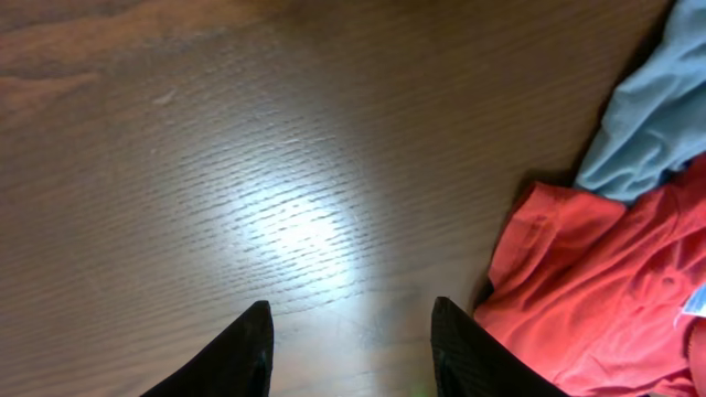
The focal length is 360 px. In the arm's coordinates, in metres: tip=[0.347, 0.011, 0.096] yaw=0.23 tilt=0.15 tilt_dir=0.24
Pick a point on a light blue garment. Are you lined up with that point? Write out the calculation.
Light blue garment: at (651, 137)
Spot straight below the gripper: (321, 179)
Gap right in the picture ≈ 0.176 m
Gap up in the picture ≈ 0.023 m
Picture right, in the arm's axes = (cos(yaw), sin(yaw)) = (cos(0.23), sin(0.23)) = (0.974, 0.228)
Picture up, in the arm's axes = (-sin(yaw), cos(yaw)) = (-0.228, 0.974)
Move = gap right × picture right + gap up × picture up = 0.176 × (0.974, 0.228) + 0.023 × (-0.228, 0.974) = (0.166, 0.063) m
Target = tip + move = (0.347, 0.011) + (0.166, 0.063) = (0.513, 0.074) m
Distance to move = √(0.166² + 0.063²) = 0.178 m
Lined up (within 0.02 m)? 0.178 ≥ 0.02, so no
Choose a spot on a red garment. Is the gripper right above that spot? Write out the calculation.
Red garment: at (599, 265)
Spot straight below the gripper: (321, 179)
Gap right in the picture ≈ 0.158 m
Gap up in the picture ≈ -0.050 m
Picture right, in the arm's axes = (cos(yaw), sin(yaw)) = (cos(0.23), sin(0.23)) = (0.974, 0.228)
Picture up, in the arm's axes = (-sin(yaw), cos(yaw)) = (-0.228, 0.974)
Move = gap right × picture right + gap up × picture up = 0.158 × (0.974, 0.228) + (-0.050) × (-0.228, 0.974) = (0.165, -0.013) m
Target = tip + move = (0.347, 0.011) + (0.165, -0.013) = (0.512, -0.002) m
Distance to move = √(0.165² + (-0.013)²) = 0.166 m
Lined up (within 0.02 m)? 0.166 ≥ 0.02, so no
